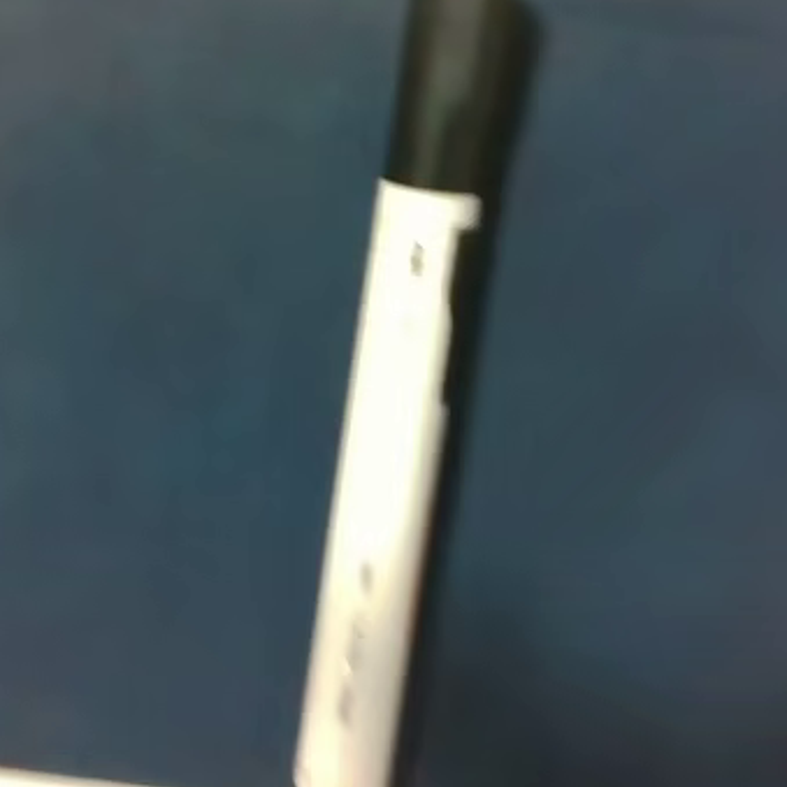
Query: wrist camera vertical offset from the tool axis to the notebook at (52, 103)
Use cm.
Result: Up by 2.5 cm.
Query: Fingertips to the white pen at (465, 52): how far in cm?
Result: 11.3 cm.
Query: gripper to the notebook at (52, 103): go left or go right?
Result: Left.
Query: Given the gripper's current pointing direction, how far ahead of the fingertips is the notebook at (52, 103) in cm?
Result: 12.2 cm.
